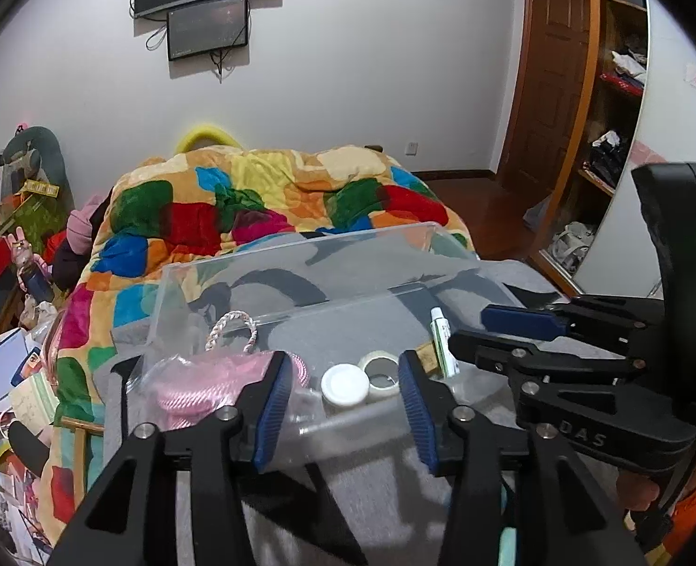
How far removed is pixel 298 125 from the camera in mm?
1442

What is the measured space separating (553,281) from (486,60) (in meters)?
1.639

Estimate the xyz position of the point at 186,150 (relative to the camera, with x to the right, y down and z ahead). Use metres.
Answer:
(-0.860, -0.712, 1.245)

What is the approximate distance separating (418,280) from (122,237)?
0.581 metres

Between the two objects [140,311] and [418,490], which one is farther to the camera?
[140,311]

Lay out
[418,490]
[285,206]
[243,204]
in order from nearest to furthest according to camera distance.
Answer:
[418,490]
[243,204]
[285,206]

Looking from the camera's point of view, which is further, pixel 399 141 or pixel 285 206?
pixel 399 141

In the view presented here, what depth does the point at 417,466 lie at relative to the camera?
0.166 metres

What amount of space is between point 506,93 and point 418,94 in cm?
88.5

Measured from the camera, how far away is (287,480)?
156 mm

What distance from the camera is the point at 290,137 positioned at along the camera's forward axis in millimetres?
1474

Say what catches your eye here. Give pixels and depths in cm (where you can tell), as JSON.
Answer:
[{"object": "clear plastic bin", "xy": [299, 246]}, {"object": "white bottle", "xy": [345, 385], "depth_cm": 16.4}, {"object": "white ointment tube", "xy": [442, 342]}, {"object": "colourful patchwork quilt", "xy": [271, 204], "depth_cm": 70.1}, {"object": "tape roll", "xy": [381, 375], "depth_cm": 20.6}]

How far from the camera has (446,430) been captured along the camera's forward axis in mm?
72

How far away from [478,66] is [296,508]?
237.7cm

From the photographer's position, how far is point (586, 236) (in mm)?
1135

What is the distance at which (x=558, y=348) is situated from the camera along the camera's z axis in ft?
0.774

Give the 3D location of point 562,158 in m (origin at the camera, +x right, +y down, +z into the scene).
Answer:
(1.473, -0.863, 1.433)

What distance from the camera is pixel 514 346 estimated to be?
4.90 inches
